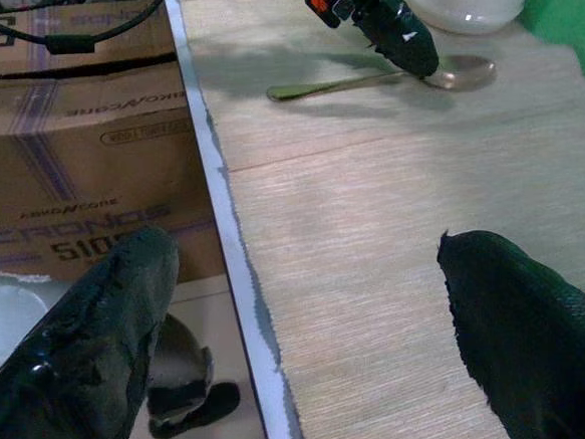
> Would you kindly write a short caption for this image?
Dark gripper fingers around a pale wood-grained work surface, with cardboard boxes off to the side.
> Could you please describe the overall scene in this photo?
A pale, wood-grained surface with a light edge fills much of the view, with a metal utensil lying near the top and dark gripper fingers at the lower corners. Another dark gripper tip reaches in from above, near a white rounded object and something green. To the left, below the surface, there are brown cardboard boxes with printed lettering and a black cable.
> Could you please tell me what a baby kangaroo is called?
A baby kangaroo is called a joey.
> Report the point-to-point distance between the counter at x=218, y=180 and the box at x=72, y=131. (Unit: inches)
14.4
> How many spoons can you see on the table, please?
There is one spoon on the table.
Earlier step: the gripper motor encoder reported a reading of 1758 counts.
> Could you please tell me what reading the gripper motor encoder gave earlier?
The gripper motor encoder gave a reading of 1758 counts.
